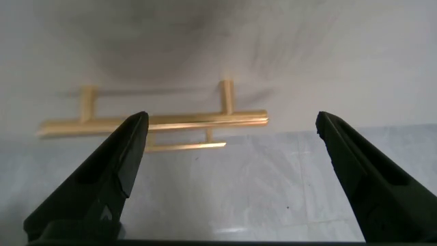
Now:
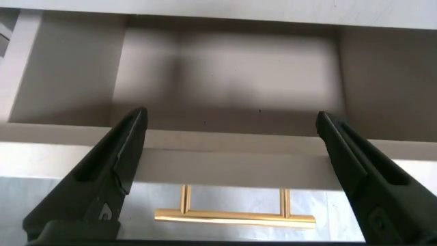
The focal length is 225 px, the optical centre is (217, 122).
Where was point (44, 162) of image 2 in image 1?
out of view
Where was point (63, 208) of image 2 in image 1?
on the gripper
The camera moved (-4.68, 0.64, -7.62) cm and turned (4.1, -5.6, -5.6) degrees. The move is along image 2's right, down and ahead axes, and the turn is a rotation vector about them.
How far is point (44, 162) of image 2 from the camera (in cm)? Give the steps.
Match in image 1: out of view, so can't triangulate
Estimated depth ≈ 13.5 cm
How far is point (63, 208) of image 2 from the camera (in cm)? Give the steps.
Match in image 1: it moves with the camera, so can't triangulate
Estimated depth ≈ 6.6 cm
